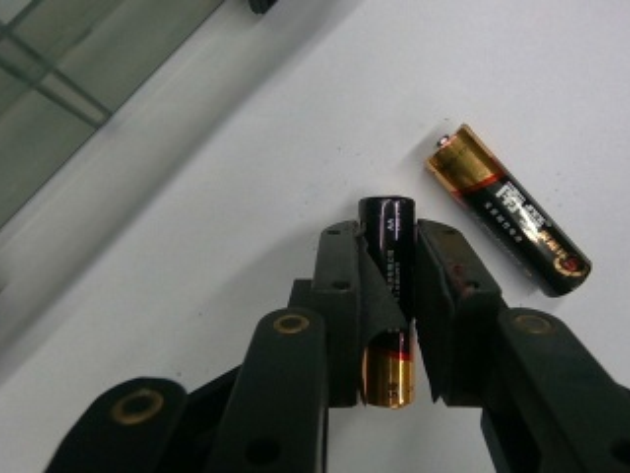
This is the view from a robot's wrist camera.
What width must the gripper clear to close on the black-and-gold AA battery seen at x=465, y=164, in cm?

about 1.3 cm

